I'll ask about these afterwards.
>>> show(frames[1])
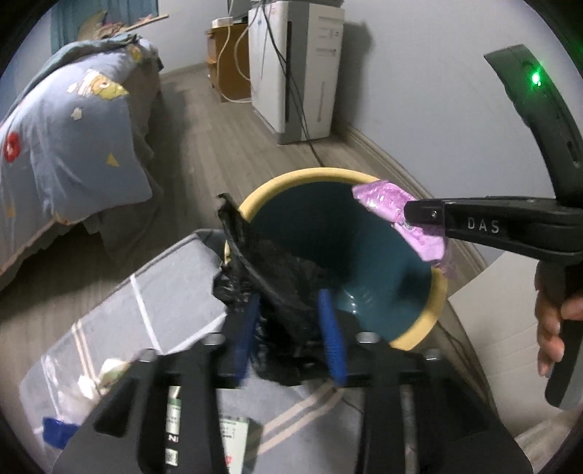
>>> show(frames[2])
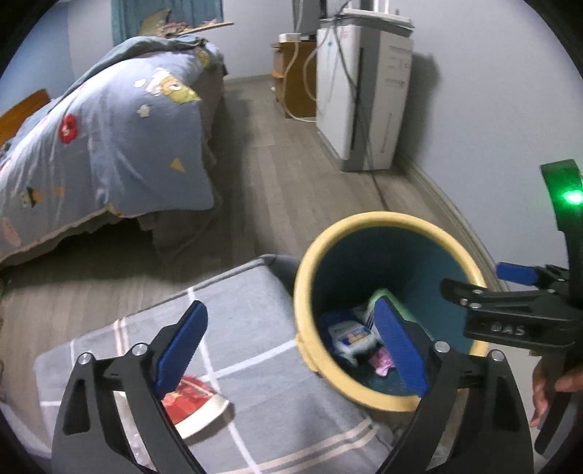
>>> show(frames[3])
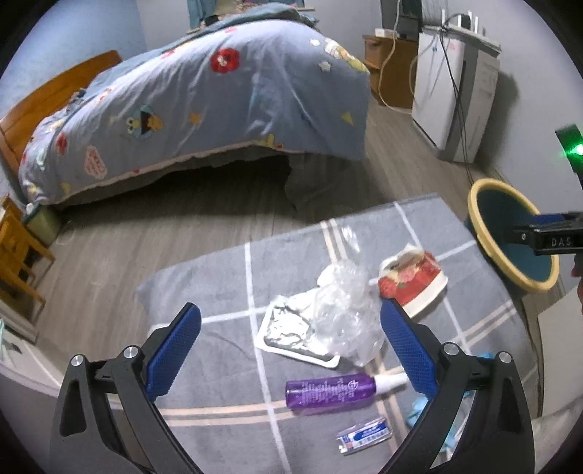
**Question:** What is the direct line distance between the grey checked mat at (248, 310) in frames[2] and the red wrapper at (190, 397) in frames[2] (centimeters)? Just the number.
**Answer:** 12.2

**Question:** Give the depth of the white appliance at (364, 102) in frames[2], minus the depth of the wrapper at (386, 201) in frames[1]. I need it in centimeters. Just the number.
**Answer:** 43.7

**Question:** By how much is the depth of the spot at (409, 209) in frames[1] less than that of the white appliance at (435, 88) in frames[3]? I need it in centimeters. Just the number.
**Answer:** 51.0

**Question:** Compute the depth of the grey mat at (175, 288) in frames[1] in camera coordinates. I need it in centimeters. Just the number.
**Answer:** 22.8

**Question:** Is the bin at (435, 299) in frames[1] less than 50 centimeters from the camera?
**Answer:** Yes.

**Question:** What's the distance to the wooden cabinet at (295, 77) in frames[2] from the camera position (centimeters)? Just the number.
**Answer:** 102.1

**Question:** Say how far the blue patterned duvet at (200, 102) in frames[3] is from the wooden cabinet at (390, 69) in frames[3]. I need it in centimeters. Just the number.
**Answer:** 119.7

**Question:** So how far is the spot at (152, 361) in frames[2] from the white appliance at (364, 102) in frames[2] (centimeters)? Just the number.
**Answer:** 79.9

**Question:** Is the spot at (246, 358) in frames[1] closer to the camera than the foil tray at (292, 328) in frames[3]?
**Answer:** Yes.

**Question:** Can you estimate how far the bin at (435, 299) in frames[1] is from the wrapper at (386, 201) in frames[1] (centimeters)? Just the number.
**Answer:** 12.3

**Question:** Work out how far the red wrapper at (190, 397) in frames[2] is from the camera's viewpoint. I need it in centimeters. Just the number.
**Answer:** 16.4

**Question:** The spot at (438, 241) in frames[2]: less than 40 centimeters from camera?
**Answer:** Yes.

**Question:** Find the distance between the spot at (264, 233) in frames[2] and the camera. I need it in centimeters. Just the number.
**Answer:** 63.3

